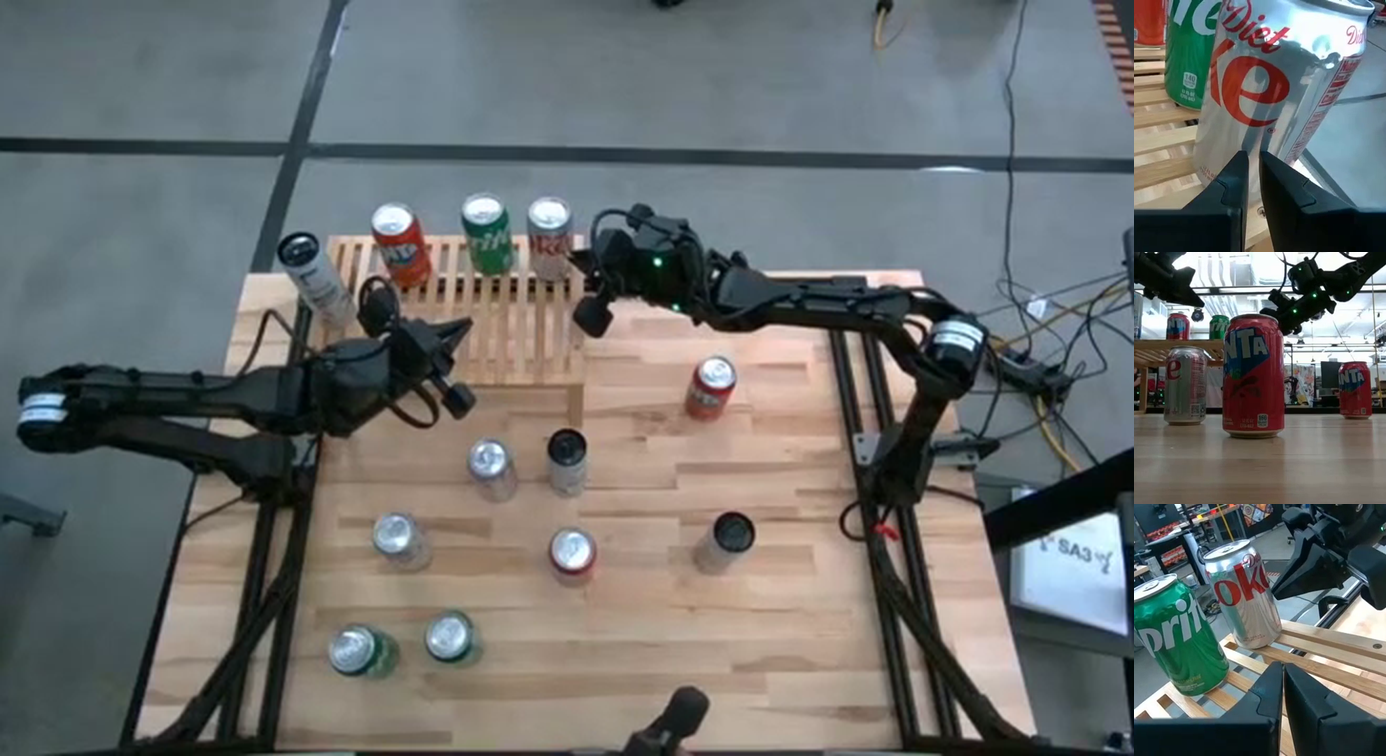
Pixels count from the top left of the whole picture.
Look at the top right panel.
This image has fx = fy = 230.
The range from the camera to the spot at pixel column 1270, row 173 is 3 inches.
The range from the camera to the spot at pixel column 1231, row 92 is 4 inches.
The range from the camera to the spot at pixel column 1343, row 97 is 103 inches.
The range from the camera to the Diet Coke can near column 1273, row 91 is 4 inches.
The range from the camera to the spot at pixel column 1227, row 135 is 4 inches.
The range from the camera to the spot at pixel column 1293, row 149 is 5 inches.
